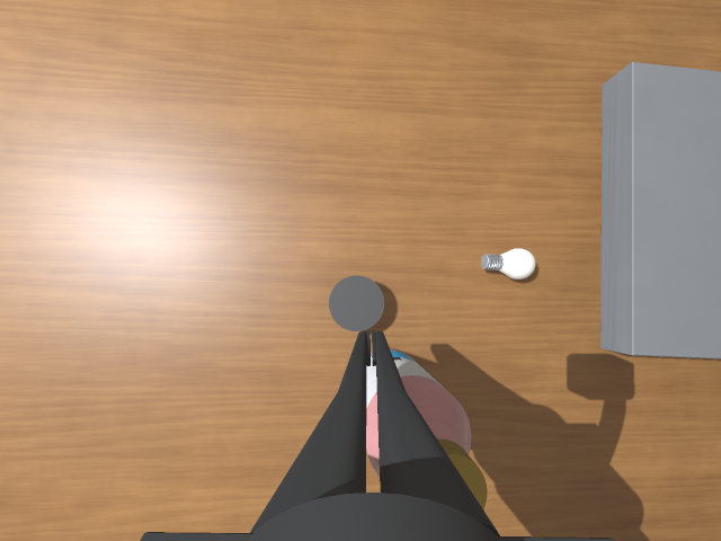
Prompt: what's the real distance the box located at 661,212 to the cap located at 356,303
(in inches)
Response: 10.7 inches

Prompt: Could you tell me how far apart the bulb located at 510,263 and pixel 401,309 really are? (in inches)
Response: 4.0 inches

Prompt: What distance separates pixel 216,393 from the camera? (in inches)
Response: 10.8 inches

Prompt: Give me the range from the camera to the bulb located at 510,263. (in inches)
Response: 10.9 inches

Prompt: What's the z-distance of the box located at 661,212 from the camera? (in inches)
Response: 10.9 inches

